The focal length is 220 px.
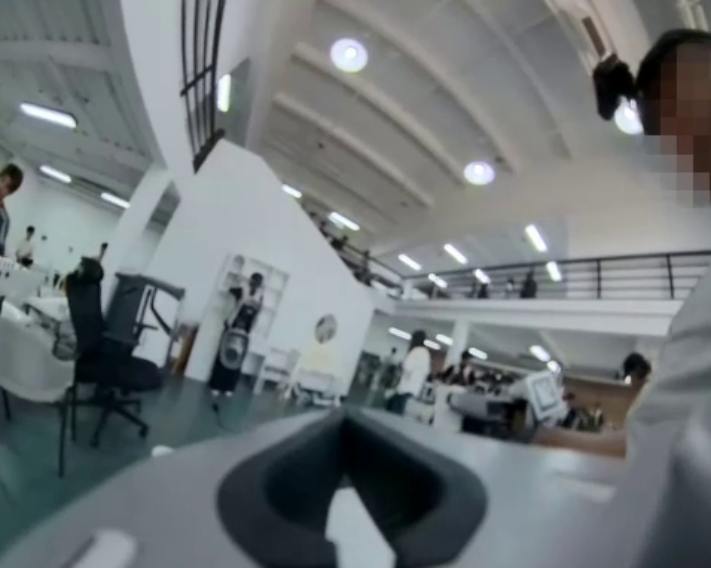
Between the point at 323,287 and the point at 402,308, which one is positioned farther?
the point at 402,308

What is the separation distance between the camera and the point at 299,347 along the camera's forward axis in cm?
348.5

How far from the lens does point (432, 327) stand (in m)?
7.81

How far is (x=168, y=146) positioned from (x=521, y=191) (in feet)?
21.20

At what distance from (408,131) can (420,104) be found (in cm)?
69.1

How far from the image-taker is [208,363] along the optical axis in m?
2.42

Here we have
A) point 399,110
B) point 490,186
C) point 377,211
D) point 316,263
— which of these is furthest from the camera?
point 377,211

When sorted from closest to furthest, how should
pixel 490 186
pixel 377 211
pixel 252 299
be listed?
pixel 252 299 < pixel 490 186 < pixel 377 211

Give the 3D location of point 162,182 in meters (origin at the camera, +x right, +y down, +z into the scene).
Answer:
(-2.252, -1.261, 2.013)

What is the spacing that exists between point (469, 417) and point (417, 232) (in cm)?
732.8

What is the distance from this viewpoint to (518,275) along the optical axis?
5.09 m

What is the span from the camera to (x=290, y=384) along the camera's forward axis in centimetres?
301.8

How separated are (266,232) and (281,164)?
4.83 meters

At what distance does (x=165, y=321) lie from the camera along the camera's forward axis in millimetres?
1745

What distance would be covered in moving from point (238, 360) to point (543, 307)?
4.71 m

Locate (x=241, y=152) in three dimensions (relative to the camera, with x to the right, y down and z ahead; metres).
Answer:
(-1.906, -2.296, 3.285)

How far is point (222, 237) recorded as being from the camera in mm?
3033

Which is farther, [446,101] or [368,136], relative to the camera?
[368,136]

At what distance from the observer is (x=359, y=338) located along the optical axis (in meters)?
4.18

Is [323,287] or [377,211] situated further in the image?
[377,211]

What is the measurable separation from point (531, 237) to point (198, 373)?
816.7 cm

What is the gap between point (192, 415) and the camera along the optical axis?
152.6cm

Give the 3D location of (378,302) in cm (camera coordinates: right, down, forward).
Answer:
(65.2, 52.0, 625.2)
